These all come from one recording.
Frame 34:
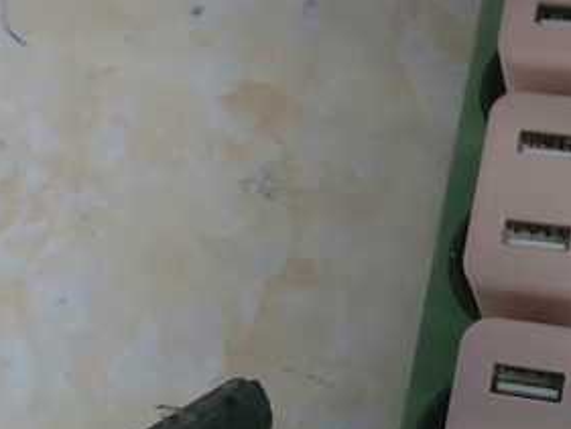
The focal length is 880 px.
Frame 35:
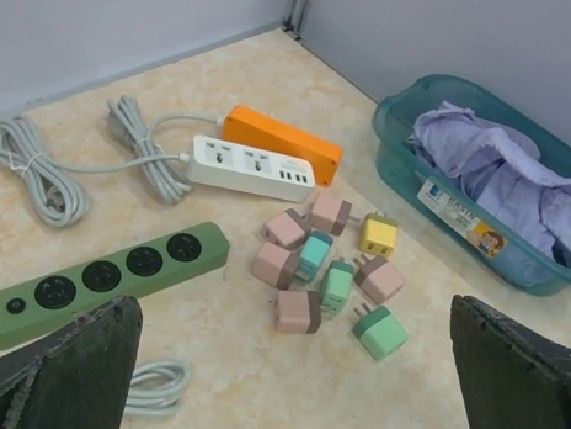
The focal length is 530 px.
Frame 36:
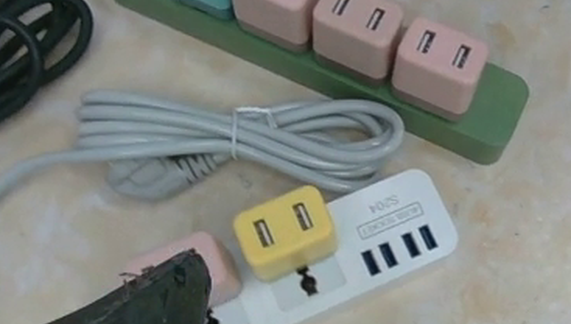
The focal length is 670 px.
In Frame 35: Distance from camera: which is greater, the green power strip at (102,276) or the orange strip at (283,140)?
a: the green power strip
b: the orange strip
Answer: b: the orange strip
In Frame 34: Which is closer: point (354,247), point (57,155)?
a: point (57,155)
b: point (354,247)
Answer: b: point (354,247)
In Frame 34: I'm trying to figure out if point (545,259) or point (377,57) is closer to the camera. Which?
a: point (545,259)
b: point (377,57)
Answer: a: point (545,259)
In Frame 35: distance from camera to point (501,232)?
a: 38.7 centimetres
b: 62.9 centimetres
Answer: b: 62.9 centimetres
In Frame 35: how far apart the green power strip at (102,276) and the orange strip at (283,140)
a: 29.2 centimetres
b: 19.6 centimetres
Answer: a: 29.2 centimetres
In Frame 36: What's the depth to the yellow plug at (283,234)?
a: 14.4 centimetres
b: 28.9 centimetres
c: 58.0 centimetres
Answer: b: 28.9 centimetres
